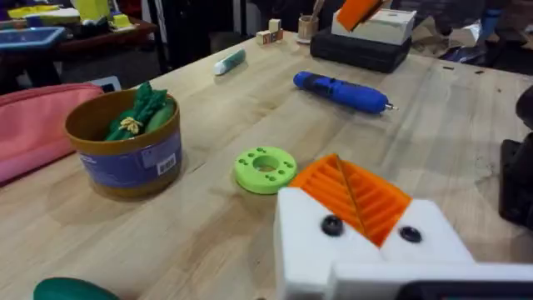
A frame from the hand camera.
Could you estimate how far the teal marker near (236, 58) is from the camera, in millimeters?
783
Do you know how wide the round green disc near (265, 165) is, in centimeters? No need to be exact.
8
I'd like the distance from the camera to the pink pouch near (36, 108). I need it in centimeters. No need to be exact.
45
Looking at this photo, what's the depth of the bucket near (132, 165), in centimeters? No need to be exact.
36
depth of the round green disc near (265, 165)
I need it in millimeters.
452
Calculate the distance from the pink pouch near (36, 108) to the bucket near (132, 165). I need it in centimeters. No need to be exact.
22
